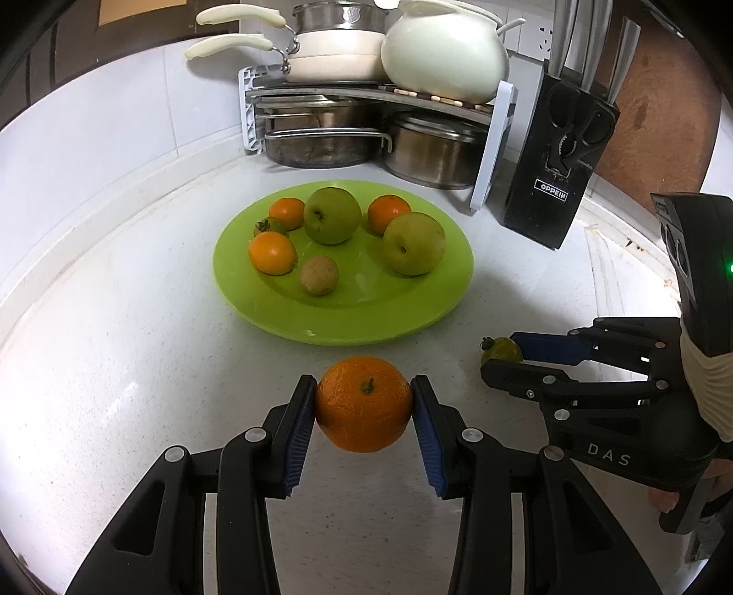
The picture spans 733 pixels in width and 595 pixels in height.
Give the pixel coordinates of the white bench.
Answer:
[115,366]

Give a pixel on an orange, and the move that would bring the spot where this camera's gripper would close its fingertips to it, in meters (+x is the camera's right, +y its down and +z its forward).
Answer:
[363,403], offset (0.000, -0.001, -0.033)

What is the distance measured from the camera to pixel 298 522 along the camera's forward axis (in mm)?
111

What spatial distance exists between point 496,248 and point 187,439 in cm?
31.8

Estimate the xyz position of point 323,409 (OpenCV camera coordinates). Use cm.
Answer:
(-1.5, 3.8, 10.2)

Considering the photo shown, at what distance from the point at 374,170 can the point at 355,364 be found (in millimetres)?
358

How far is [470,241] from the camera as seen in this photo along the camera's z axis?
0.910 feet

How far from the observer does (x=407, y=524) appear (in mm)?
113

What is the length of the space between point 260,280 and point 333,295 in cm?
5.7

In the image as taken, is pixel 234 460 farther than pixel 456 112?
No

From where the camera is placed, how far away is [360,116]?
0.33 meters

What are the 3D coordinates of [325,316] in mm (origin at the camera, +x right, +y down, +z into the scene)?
(-25, 4, 183)

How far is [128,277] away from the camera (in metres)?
0.21

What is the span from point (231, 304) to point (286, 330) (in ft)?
0.15

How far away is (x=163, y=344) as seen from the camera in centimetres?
17.1

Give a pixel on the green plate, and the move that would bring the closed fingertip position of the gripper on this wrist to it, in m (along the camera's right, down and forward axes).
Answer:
(353, 321), offset (-0.006, -0.028, 0.050)

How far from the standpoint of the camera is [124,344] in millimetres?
166

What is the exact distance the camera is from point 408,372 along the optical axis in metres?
0.17

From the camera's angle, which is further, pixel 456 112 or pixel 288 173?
pixel 288 173

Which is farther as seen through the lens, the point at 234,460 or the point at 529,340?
the point at 529,340
